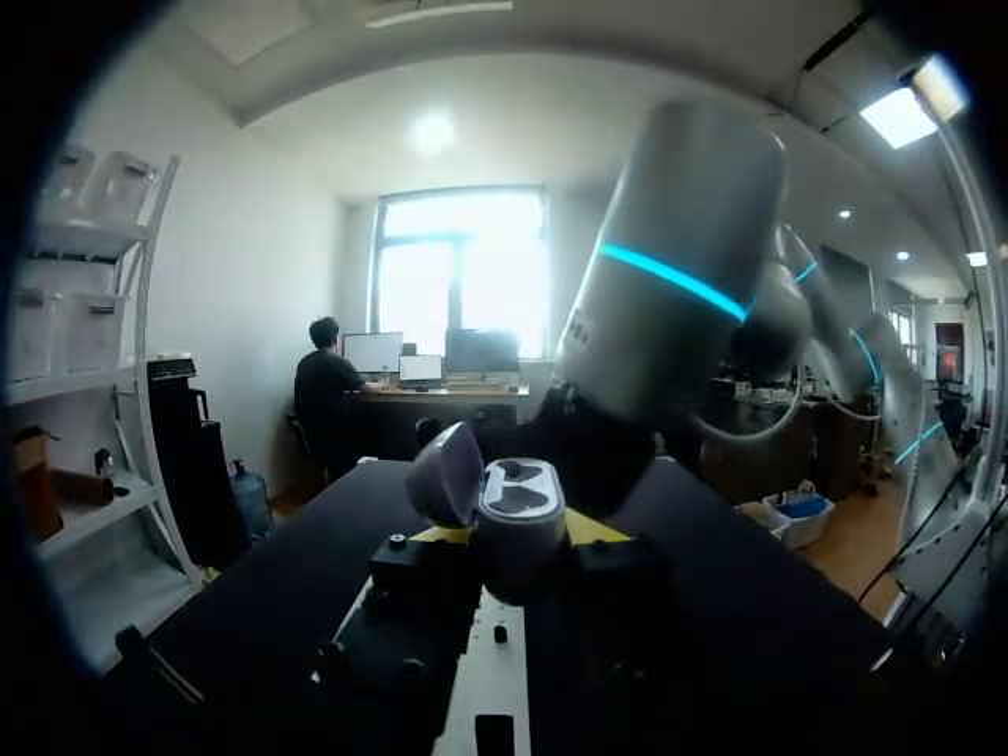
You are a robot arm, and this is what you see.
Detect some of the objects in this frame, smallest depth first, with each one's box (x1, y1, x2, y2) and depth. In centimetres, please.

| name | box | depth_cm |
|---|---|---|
| white plastic basket | [736, 501, 791, 540] | 111.3 |
| blue water jug | [230, 460, 272, 543] | 120.9 |
| computer monitor | [398, 354, 444, 387] | 251.5 |
| computer monitor | [444, 329, 520, 375] | 256.5 |
| computer monitor | [342, 332, 403, 373] | 265.9 |

